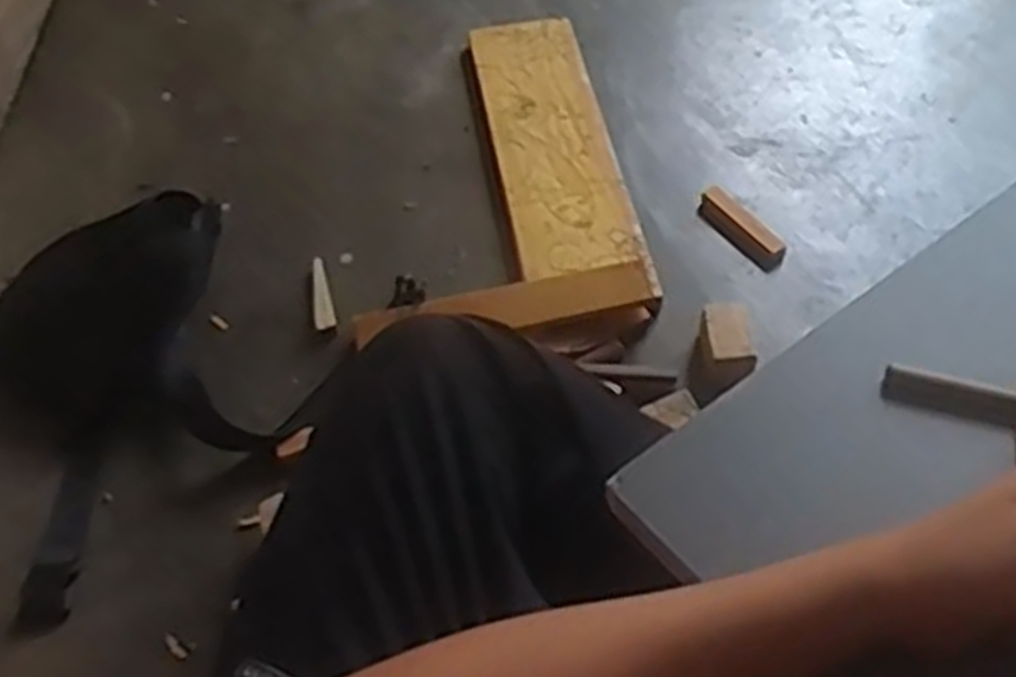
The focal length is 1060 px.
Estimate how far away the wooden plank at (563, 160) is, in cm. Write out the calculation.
Edge pixels: (557, 17), (651, 302)
Actual span: about 29.4 cm
Span in pixels = sqrt((651 - 557)^2 + (302 - 17)^2) = 300 px
Distance from the camera = focal length * actual span / span in pixels = 1060 * 29.4 / 300 = 103.9 cm
